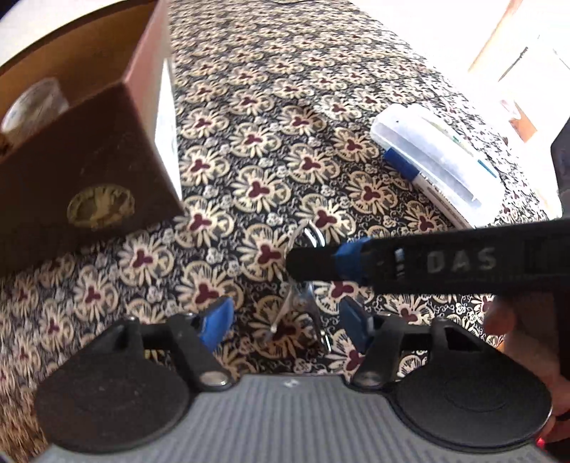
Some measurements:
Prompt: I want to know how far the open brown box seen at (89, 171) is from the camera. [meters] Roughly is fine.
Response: The depth is 0.09 m.

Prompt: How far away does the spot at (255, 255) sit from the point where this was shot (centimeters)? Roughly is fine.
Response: The depth is 17 cm.

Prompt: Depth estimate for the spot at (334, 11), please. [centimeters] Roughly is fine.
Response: Its depth is about 36 cm.

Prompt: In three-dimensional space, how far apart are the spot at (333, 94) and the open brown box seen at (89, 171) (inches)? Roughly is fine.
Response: Looks like 9 in.

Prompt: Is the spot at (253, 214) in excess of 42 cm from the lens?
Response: no

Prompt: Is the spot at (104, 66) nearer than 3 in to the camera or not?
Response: no

